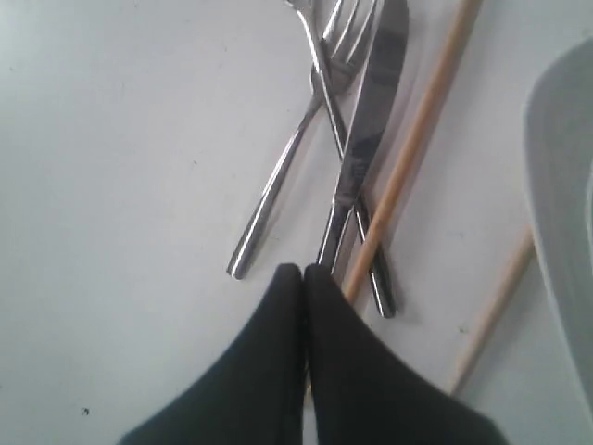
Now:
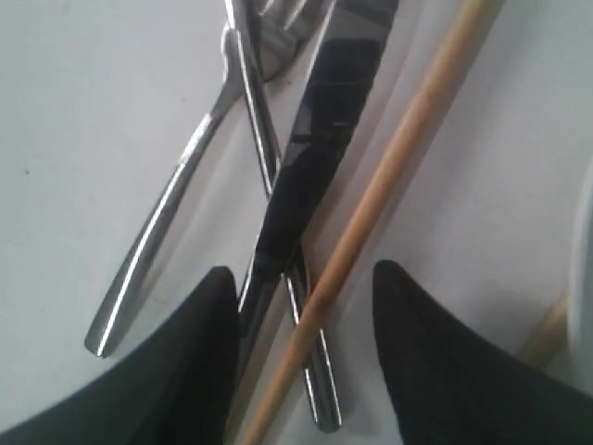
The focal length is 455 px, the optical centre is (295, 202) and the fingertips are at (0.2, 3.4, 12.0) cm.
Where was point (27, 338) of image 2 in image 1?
[189, 272]
